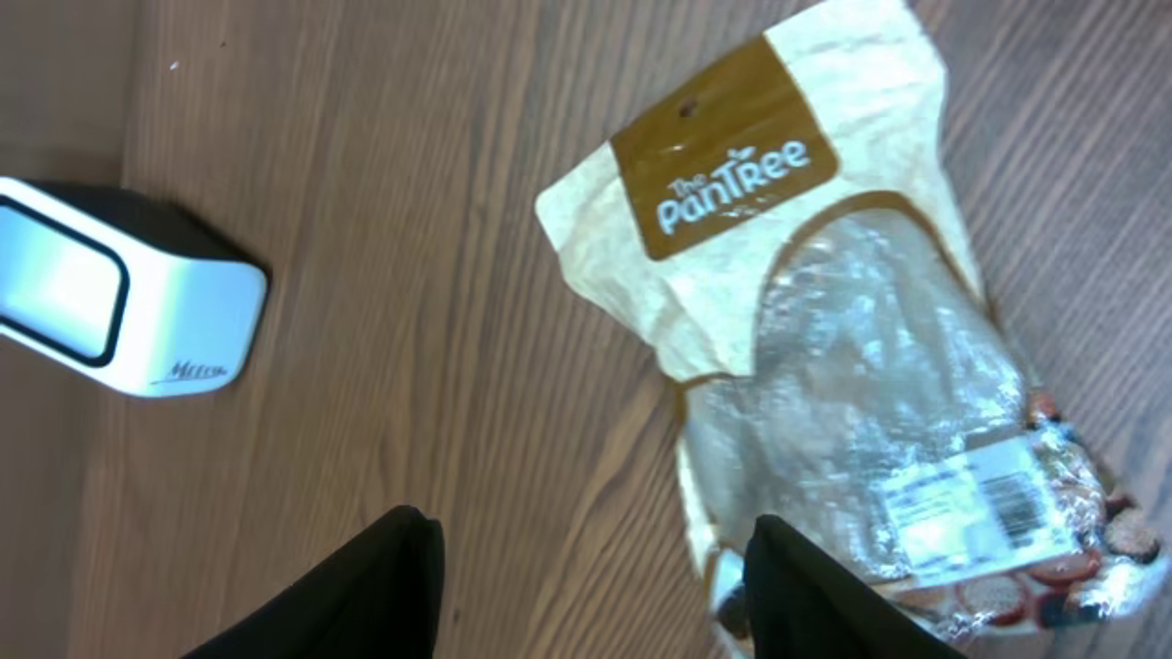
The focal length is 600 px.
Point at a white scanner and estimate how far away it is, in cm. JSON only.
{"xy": [132, 293], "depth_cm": 30.4}
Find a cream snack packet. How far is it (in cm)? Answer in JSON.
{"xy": [755, 226], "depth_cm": 19.7}
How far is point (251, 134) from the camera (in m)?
0.341
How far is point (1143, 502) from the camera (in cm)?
19.9
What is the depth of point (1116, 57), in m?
0.186
